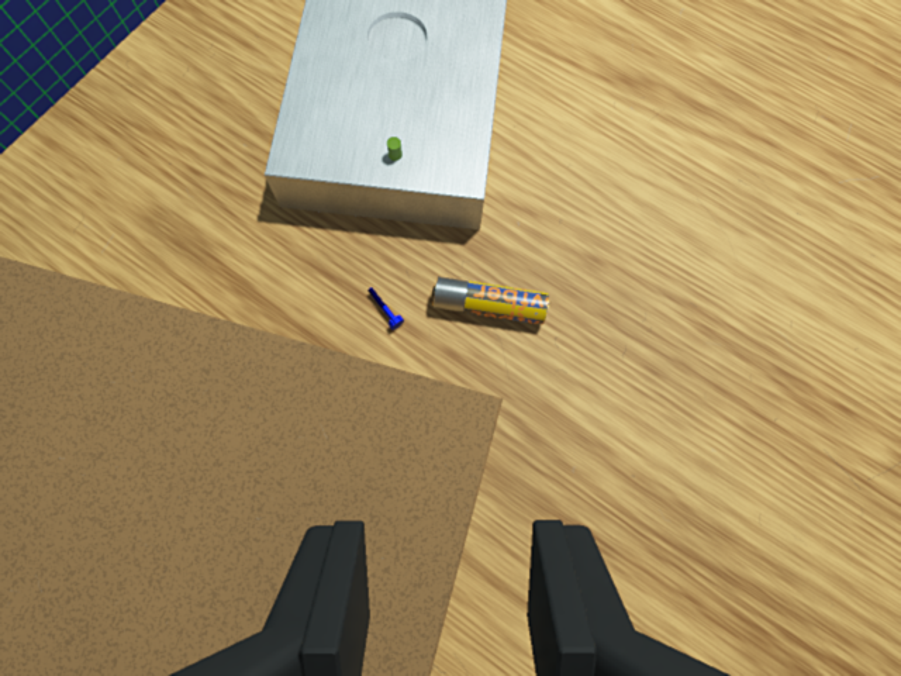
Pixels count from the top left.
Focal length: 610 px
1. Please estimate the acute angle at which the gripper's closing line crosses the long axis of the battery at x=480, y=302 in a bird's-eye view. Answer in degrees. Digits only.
9
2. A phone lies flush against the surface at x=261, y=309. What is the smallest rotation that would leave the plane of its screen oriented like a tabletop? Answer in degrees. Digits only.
0
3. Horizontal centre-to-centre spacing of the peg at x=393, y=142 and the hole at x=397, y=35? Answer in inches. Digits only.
2.6
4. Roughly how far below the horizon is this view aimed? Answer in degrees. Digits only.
73
